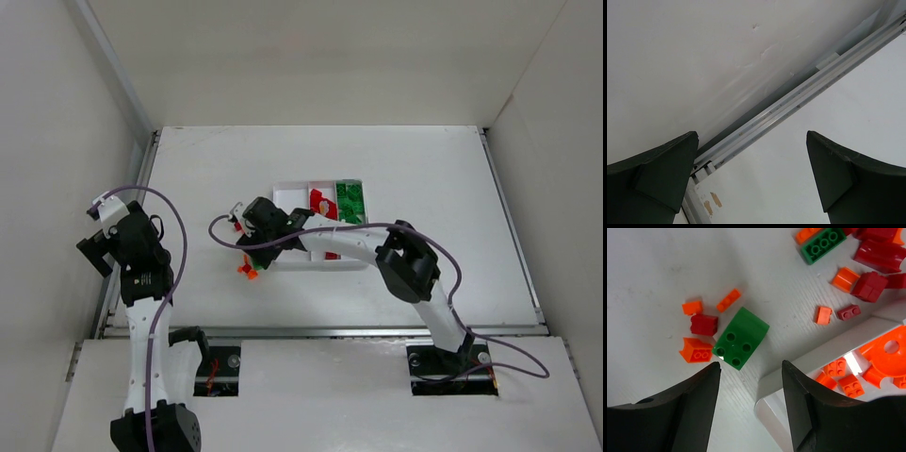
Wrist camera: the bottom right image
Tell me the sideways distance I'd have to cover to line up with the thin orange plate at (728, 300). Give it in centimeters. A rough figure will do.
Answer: Left by 2 centimeters.
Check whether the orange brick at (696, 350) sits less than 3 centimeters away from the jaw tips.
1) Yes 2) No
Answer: 2
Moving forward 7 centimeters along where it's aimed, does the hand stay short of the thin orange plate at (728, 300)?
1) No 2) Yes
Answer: 1
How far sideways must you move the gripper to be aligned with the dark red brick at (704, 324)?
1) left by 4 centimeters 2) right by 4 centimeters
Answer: 1
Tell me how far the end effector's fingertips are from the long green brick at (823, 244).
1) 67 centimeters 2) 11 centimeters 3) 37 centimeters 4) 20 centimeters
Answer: 2
